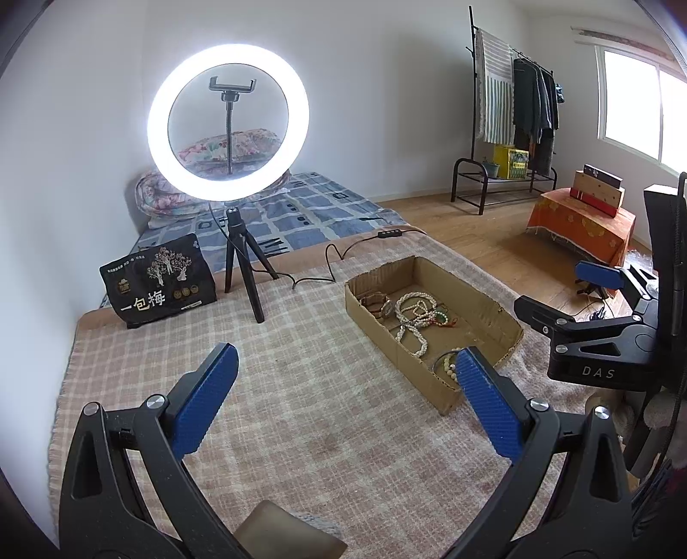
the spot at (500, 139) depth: 1.666 meters
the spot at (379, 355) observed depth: 0.378 meters
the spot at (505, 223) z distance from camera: 1.627 meters
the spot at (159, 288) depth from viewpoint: 0.431 meters
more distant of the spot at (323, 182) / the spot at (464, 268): the spot at (323, 182)
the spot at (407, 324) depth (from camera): 0.414 meters
